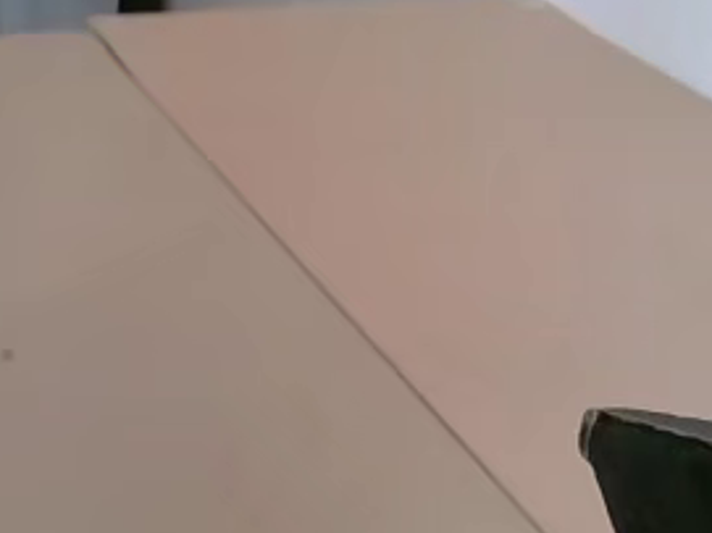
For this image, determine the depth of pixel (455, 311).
Roughly 50.0 cm from the viewpoint.
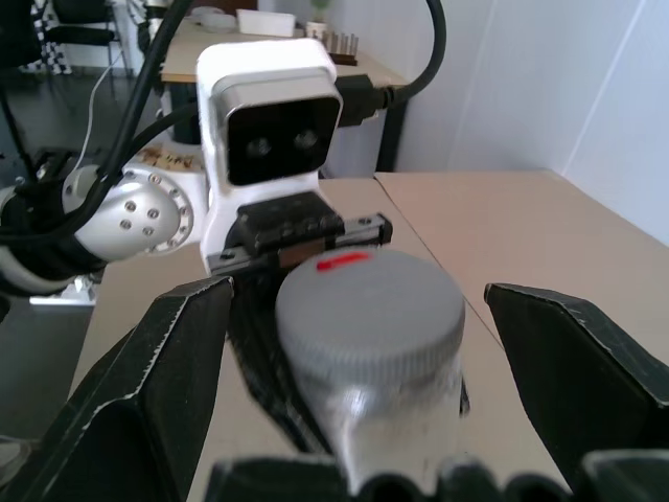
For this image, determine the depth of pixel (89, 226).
Roughly 22.0 cm from the viewpoint.
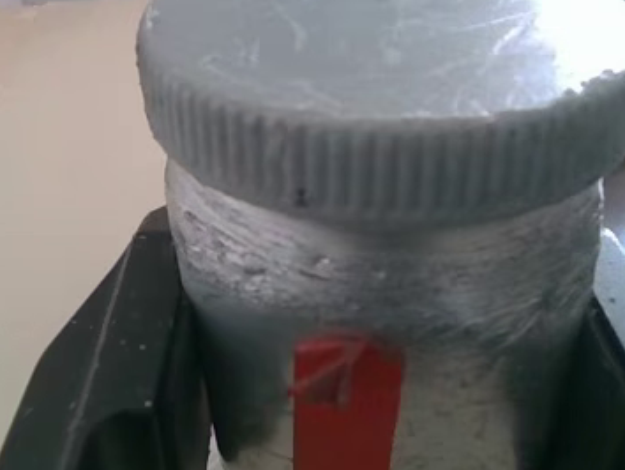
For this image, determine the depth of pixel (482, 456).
Roughly 7.3 cm from the viewpoint.
